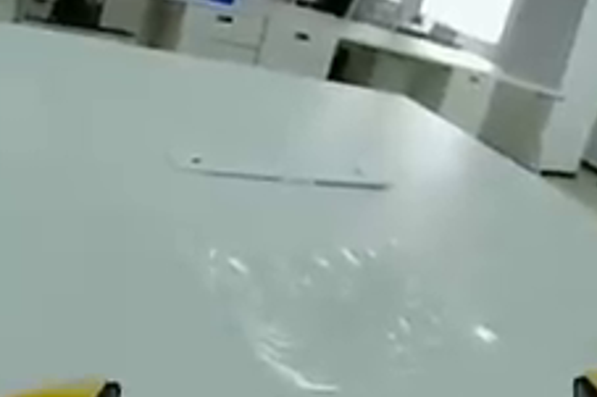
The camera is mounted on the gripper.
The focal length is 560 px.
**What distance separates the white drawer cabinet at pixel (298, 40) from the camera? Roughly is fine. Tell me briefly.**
270 centimetres.

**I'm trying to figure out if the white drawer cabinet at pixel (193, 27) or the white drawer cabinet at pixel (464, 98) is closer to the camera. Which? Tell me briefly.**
The white drawer cabinet at pixel (193, 27) is in front.

